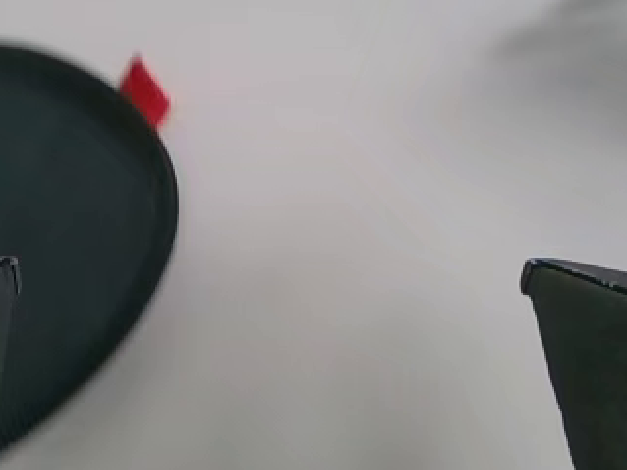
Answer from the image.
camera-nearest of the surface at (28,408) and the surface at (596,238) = The surface at (28,408).
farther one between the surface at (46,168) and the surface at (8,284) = The surface at (46,168).
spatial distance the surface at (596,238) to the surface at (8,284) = 18.3 cm.
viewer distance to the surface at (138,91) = 25.9 cm.
